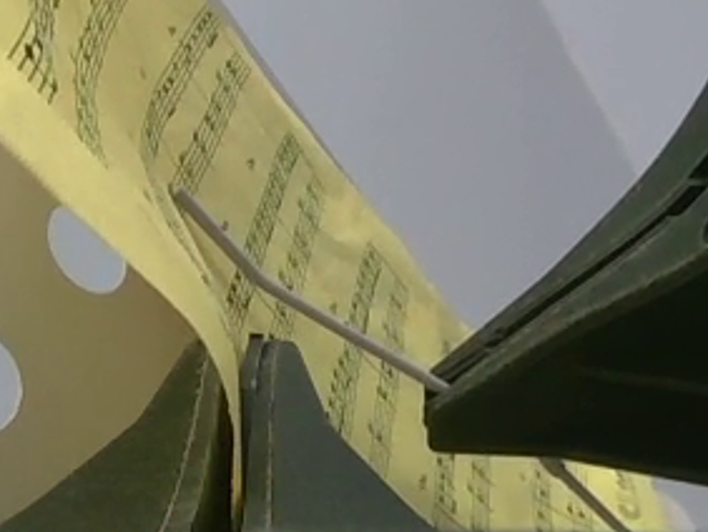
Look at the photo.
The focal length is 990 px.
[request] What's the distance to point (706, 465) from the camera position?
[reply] 21.7 centimetres
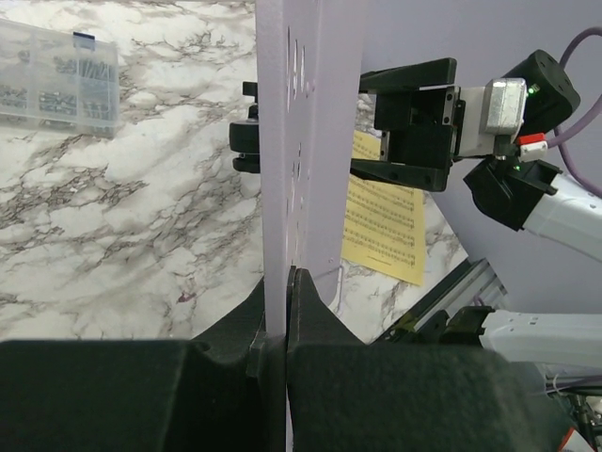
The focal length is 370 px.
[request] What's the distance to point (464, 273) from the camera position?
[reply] 79.4 centimetres
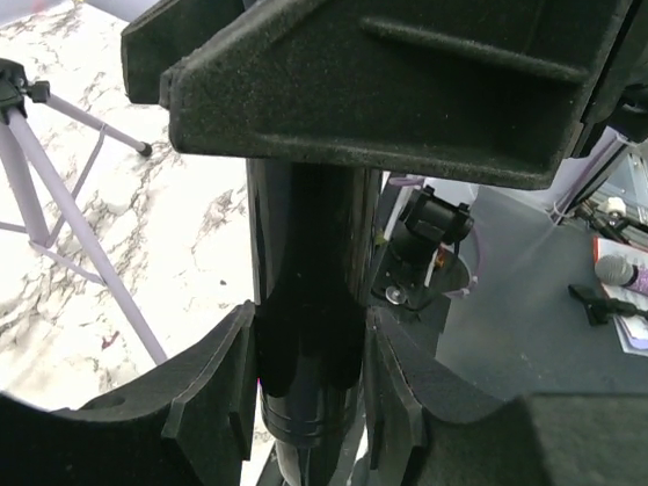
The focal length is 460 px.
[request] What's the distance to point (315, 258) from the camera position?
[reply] 11.0 centimetres
